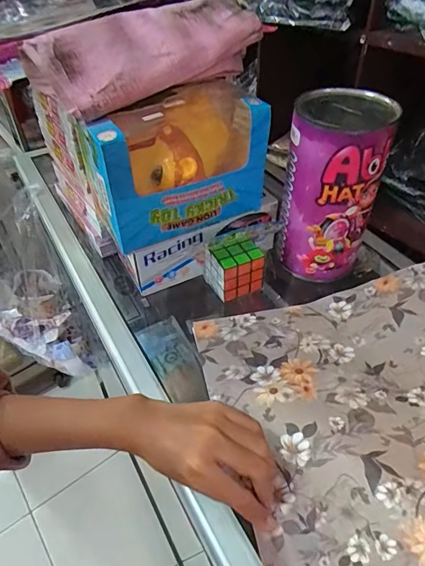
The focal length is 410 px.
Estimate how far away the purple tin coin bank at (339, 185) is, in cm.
46.8
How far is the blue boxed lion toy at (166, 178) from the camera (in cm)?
42.7
